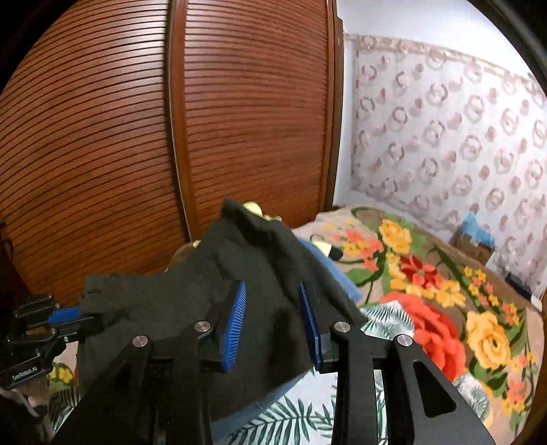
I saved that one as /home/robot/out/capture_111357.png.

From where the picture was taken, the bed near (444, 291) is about 22.8 inches away.
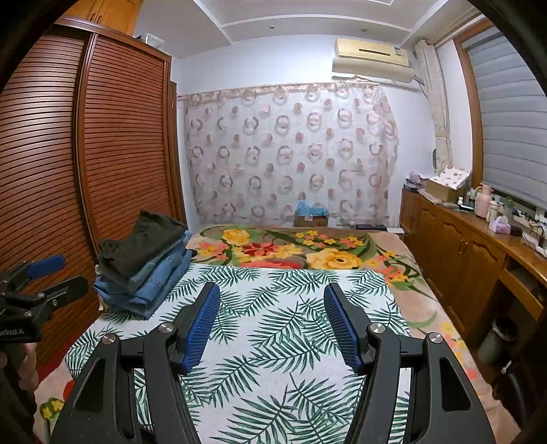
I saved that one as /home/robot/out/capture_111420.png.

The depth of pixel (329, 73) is 64.0 inches.
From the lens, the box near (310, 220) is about 77.4 inches away.
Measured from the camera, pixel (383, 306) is 15.3 inches away.
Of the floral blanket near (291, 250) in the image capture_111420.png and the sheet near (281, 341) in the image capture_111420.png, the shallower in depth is the sheet.
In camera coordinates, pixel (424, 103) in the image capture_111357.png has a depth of 41.8 inches.
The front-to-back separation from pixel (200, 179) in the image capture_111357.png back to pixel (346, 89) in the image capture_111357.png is 32.7 inches.
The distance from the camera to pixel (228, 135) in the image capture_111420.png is 79.7 inches.
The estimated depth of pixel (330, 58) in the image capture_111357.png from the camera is 28.1 inches.
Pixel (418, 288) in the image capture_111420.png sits 30.8 inches from the camera.
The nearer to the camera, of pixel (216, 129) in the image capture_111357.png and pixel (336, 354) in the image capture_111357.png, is pixel (336, 354) in the image capture_111357.png.
